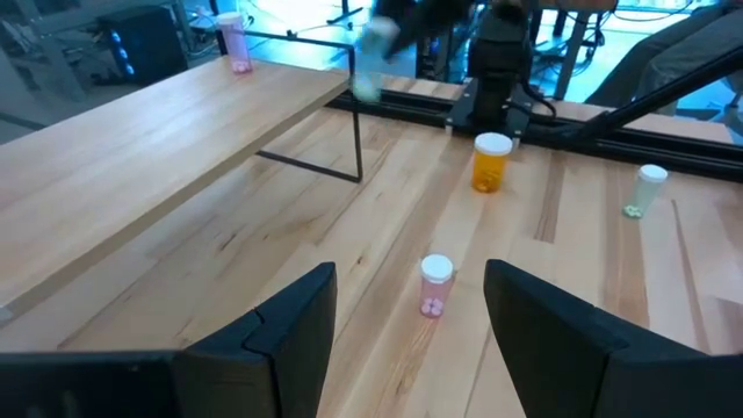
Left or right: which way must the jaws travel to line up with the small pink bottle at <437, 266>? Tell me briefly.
I'm going with right.
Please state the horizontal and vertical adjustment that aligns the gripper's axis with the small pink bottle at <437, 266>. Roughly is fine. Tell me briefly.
The gripper should go 42 millimeters right and 98 millimeters down.
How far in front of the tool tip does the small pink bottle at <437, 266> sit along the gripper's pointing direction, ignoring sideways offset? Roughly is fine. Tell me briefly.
Around 191 millimeters forward.
